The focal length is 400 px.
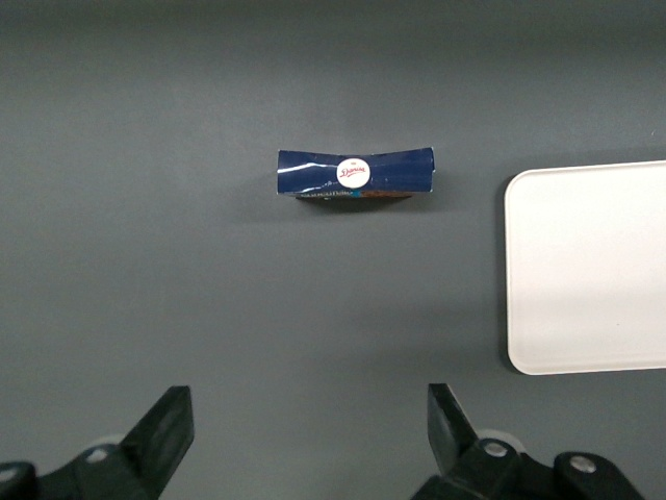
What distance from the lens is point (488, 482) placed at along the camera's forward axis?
0.293ft

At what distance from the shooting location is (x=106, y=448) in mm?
106

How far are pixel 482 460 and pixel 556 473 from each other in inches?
0.69

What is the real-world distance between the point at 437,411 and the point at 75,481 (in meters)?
0.101

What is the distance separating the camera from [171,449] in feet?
0.426

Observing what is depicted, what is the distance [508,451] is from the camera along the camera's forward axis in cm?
10.1

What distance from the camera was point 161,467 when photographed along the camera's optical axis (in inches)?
4.83

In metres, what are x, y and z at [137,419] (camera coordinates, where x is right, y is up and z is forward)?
(-0.216, -0.179, 0.437)

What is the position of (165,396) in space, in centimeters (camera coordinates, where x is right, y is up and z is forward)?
(-5.9, -4.8, 13.8)

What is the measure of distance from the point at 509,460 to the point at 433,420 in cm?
4.1

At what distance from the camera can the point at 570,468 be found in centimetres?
9.3

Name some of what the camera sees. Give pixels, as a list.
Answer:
- cookie box (353, 174)

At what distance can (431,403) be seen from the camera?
139 mm

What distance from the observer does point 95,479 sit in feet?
0.313
